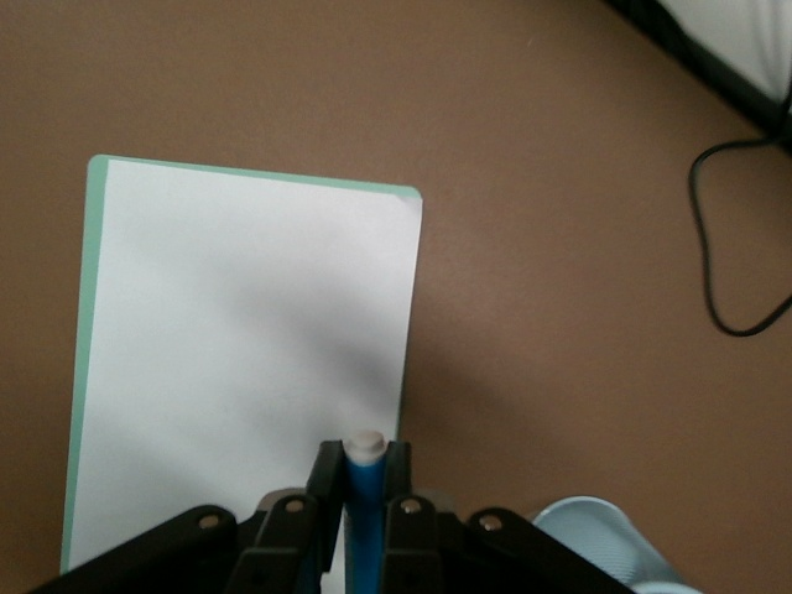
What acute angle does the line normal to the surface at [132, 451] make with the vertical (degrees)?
About 1 deg
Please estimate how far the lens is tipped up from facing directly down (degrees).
About 3 deg
